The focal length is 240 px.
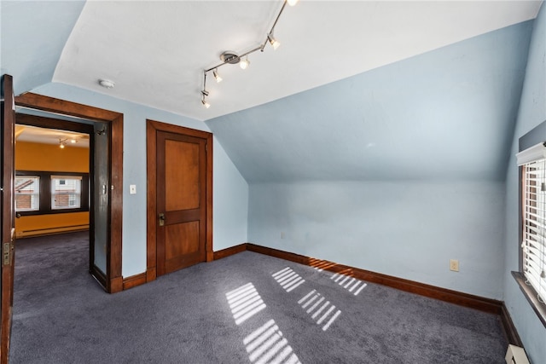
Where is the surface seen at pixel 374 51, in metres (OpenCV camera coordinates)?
(0.73, -0.95, 1.76)

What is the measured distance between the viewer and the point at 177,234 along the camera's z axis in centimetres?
341

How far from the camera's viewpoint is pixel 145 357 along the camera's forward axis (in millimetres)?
1762

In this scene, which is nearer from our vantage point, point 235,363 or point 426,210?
point 235,363

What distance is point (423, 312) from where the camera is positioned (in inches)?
93.2

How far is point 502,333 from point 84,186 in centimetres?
851

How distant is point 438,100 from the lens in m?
2.00

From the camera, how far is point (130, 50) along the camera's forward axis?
1.79 meters

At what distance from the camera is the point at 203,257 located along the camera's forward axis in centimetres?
376

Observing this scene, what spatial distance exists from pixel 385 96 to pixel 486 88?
27.2 inches

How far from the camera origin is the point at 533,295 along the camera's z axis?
1425 millimetres

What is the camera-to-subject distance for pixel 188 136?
352cm

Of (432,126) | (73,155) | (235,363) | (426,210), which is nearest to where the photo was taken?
(235,363)

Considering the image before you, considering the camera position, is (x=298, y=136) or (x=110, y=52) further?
(x=298, y=136)

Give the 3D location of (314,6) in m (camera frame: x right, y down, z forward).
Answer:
(0.23, -0.97, 1.34)

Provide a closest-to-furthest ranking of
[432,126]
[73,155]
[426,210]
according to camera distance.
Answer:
[432,126]
[426,210]
[73,155]

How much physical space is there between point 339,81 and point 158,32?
1496 millimetres

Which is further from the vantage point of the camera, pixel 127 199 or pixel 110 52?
pixel 127 199

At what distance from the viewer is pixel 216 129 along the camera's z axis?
3.71m

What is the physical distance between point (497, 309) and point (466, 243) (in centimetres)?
63

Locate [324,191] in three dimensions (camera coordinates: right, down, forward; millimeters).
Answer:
(762, 139, 3592)

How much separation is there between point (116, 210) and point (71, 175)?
502 cm

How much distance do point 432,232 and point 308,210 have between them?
1.62 meters
